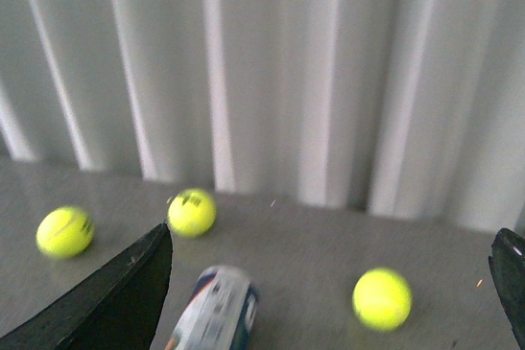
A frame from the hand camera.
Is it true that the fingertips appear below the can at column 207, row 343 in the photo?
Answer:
nope
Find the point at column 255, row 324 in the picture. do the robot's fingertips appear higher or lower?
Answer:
higher
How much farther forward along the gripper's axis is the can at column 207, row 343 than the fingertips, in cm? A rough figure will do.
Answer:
~14 centimetres
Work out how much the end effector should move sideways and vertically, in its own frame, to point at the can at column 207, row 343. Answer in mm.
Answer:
left: 90 millimetres, down: 267 millimetres
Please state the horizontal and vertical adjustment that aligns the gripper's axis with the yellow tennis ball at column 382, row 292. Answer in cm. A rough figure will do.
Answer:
right: 9 centimetres, down: 29 centimetres
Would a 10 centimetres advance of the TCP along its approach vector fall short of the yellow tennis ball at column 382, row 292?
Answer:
yep
